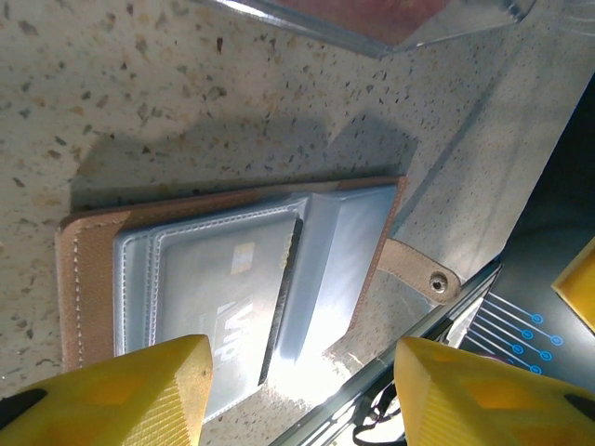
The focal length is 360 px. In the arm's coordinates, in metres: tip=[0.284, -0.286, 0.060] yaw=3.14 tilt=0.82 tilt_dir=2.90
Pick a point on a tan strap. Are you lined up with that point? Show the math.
Tan strap: at (424, 274)
Spot straight below the gripper: (218, 282)
Offset right in the picture ≈ 0.110 m
Offset up in the picture ≈ -0.061 m (as if seen from straight overhead; perspective puts the point's pixel above the landing spot)
Picture right, in the arm's axes = (cos(yaw), sin(yaw)) = (cos(3.14), sin(3.14)) = (-1.000, 0.002)
Picture up, in the arm's axes = (-sin(yaw), cos(yaw)) = (-0.002, -1.000)
Move = offset right · picture right + offset up · picture up = 0.110 · (-1.000, 0.002) + (-0.061) · (-0.002, -1.000) = (-0.110, 0.061) m
New position = tip + move = (0.284, -0.286) + (-0.110, 0.061) = (0.174, -0.225) m
Distance to move = √((-0.110)² + 0.061²) = 0.126 m
Lined up (within 0.02 m)? 0.126 ≥ 0.02, so no
